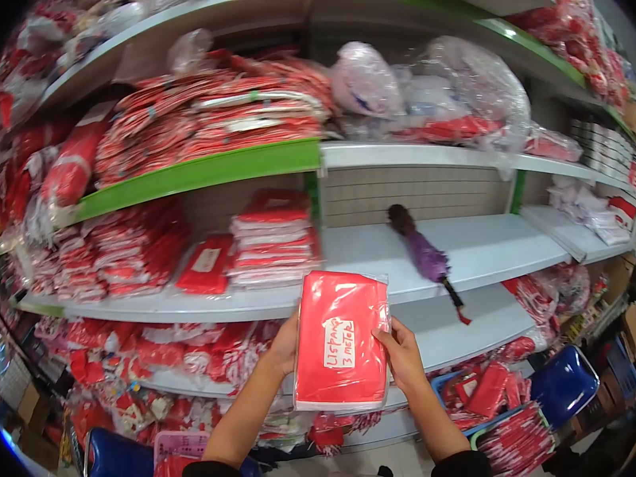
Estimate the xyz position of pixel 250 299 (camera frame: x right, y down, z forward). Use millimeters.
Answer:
(-152, 137, 526)

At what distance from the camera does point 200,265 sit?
58.3 cm

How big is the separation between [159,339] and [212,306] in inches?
16.09

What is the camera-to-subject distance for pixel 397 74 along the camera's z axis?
350 millimetres

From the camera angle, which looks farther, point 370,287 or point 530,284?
point 530,284

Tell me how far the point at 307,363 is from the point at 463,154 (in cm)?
43.3

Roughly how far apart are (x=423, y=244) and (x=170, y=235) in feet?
2.269

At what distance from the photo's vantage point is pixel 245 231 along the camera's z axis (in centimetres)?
49.7

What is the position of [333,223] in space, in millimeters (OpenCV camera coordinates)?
(50, -50, 811)

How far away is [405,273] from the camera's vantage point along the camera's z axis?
0.545m

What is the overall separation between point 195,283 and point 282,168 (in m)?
0.381

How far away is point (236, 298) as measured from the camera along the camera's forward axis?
1.714ft

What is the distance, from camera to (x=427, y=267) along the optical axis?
1.717 feet

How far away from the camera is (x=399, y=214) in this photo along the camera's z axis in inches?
28.95

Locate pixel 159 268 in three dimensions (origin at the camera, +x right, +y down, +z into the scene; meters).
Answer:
(-0.427, 0.080, 0.553)

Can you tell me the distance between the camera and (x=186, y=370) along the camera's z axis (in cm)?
64.8

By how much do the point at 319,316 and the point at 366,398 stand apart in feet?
0.524

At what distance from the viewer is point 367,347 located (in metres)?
0.358

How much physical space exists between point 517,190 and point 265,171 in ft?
3.482
